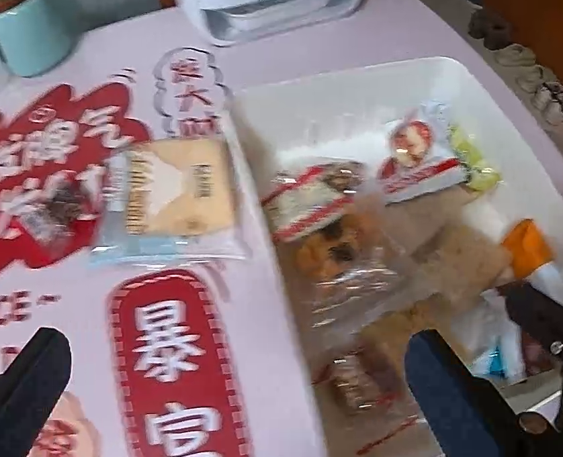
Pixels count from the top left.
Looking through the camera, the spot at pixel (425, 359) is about 0.10 meters away.
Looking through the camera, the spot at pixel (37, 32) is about 0.48 meters away.
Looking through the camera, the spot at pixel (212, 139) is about 0.41 meters away.
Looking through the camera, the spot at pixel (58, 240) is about 0.38 meters away.
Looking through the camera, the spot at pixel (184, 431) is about 0.29 meters away.
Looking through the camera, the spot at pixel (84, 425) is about 0.29 meters away.
